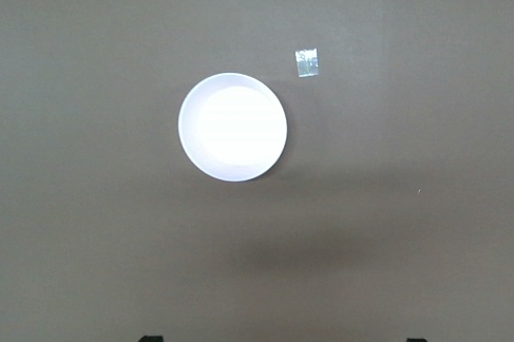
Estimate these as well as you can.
**Question:** Does the white bowl at column 232, row 128 fit in 22cm of space side to side?
**Answer:** yes

**Question:** Depth reading at the white bowl at column 232, row 128 (cm)?
**Answer:** roughly 48.9cm

